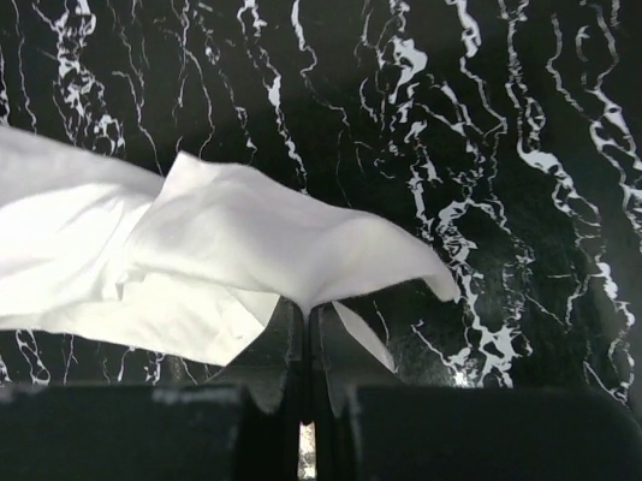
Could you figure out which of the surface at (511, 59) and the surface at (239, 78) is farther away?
the surface at (239, 78)

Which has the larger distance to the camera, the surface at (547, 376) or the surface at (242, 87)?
the surface at (242, 87)

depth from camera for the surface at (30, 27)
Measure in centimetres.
51.7cm

